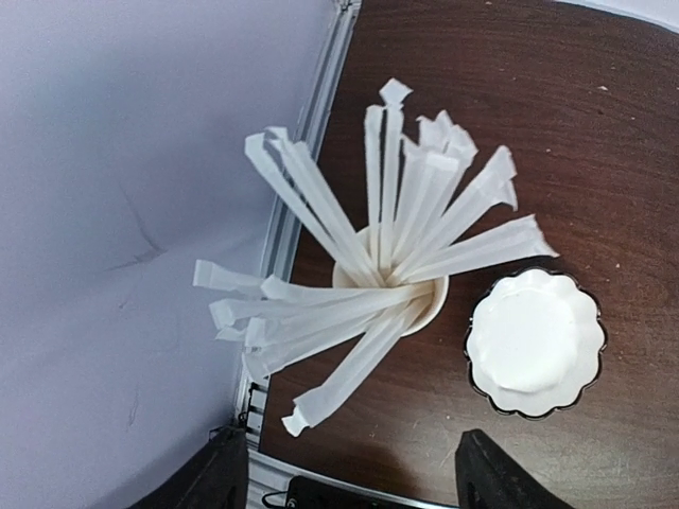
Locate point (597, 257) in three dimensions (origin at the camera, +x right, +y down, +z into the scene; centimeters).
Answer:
(26.8, -0.9, 32.1)

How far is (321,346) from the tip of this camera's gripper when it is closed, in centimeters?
10.8

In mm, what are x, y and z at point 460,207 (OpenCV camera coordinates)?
(60, -31, 184)

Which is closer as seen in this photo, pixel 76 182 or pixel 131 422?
pixel 76 182

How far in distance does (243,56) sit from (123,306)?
0.292 meters

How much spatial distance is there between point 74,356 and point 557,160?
51.0 centimetres

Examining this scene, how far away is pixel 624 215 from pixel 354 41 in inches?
16.84

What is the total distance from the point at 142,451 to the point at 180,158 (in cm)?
29.5

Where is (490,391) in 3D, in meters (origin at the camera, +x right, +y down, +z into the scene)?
(0.132, 0.118, 0.300)

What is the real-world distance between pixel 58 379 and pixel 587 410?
0.485 meters

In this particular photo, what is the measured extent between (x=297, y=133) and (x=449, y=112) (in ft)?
0.654

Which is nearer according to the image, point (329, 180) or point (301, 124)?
point (329, 180)

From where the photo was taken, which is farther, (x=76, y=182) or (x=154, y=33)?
(x=154, y=33)

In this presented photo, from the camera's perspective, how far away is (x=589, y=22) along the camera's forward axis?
0.363m

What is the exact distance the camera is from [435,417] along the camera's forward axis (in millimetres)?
339

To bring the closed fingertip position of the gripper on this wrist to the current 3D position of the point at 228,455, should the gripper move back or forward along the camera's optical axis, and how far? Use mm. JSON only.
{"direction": "back", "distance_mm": 17}

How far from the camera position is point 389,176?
20.2cm

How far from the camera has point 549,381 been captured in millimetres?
304

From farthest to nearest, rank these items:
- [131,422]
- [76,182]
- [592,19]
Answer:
[592,19] > [131,422] > [76,182]

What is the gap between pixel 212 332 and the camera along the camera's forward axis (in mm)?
386

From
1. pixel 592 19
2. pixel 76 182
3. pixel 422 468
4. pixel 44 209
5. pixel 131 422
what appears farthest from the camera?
pixel 592 19

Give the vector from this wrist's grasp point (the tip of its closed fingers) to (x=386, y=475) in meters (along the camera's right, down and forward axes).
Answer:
(0.040, 0.174, 0.246)

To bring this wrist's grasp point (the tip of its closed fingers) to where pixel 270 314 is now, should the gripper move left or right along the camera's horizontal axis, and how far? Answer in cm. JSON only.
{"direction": "left", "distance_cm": 4.1}

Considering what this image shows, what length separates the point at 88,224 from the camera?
0.717 ft

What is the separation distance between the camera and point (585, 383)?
0.269 meters

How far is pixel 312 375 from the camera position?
15.00 inches

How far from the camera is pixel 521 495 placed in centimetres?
5.7
